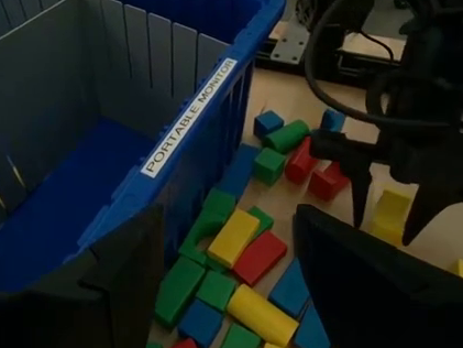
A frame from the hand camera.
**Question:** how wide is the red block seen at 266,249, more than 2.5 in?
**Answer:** Nope

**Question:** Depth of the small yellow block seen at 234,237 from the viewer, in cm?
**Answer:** About 36.8 cm from the camera.

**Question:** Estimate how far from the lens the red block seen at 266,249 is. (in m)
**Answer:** Maybe 0.372 m.

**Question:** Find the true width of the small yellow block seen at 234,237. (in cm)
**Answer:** Somewhere near 2.9 cm.

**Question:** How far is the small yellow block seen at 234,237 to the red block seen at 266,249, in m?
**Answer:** Estimated: 0.037 m.

